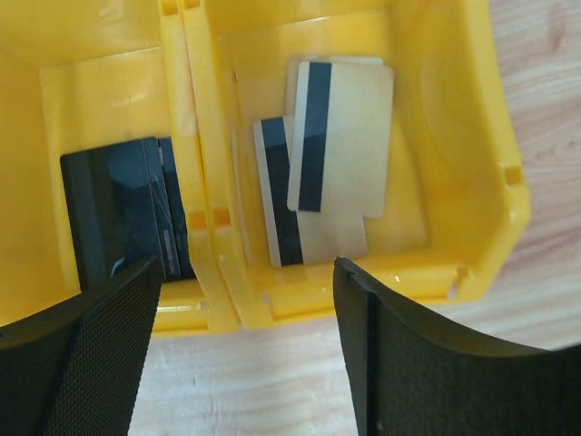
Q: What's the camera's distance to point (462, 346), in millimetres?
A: approximately 69 millimetres
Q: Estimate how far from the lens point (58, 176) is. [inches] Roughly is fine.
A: approximately 9 inches
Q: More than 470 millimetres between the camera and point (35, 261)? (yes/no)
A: no
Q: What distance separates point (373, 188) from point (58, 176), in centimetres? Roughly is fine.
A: approximately 19 centimetres
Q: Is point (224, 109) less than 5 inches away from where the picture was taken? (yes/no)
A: no
